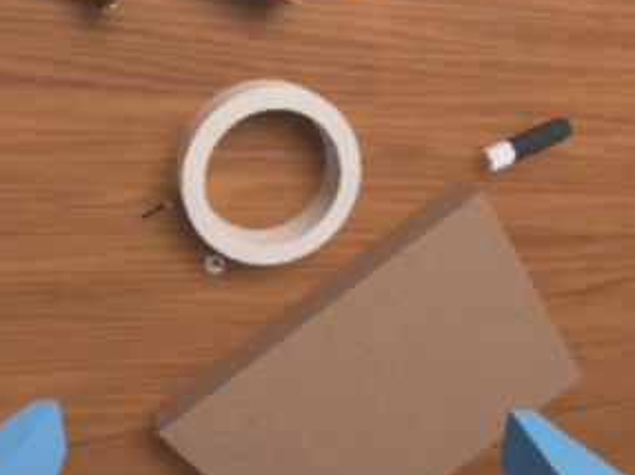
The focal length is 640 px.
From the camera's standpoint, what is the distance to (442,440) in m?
0.449

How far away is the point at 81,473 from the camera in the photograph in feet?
1.303

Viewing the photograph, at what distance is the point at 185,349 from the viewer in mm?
388

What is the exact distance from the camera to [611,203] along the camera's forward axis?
1.485 ft

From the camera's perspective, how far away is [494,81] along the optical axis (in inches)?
15.29

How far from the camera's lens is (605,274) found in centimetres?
47.6

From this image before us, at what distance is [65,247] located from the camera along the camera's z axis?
1.117 feet

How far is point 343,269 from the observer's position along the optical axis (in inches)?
15.68

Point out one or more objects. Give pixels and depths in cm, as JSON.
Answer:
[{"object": "box", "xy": [374, 380], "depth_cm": 41.0}, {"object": "plug", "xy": [527, 143], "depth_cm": 39.6}]
